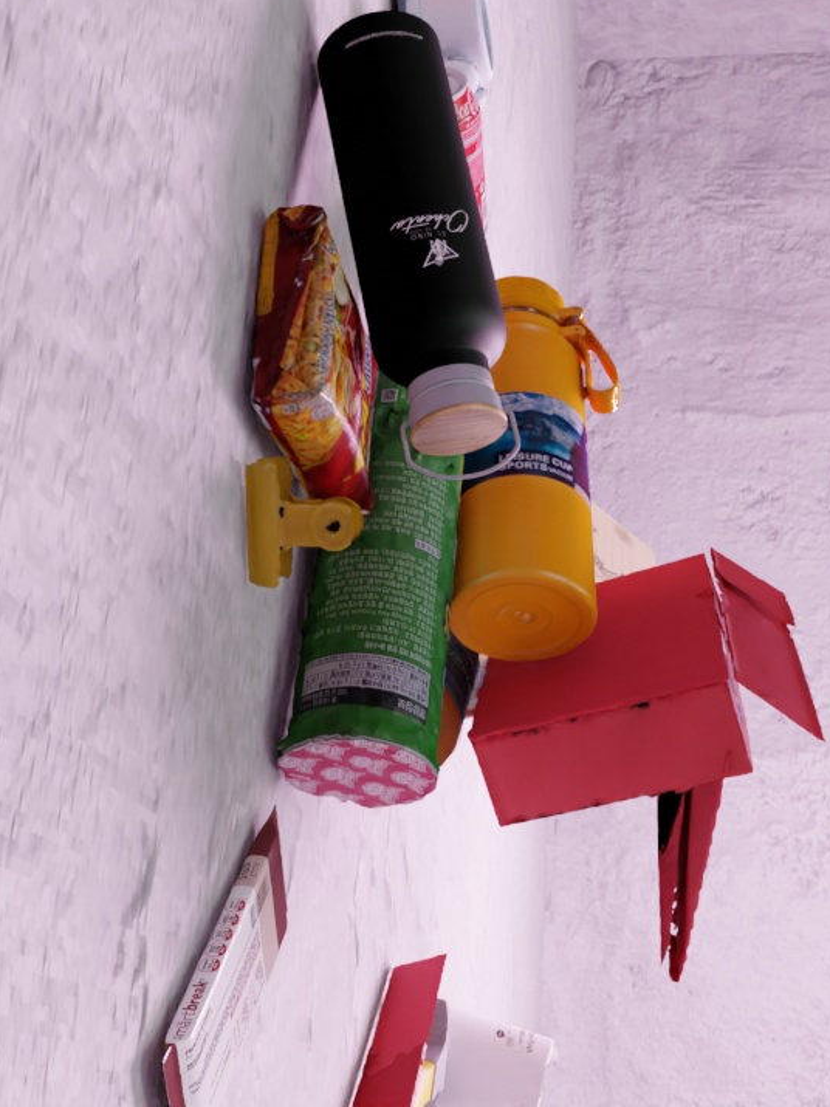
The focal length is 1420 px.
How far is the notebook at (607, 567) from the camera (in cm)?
117.8
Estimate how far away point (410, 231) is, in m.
0.619
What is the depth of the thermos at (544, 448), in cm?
78.6
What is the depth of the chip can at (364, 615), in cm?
69.5
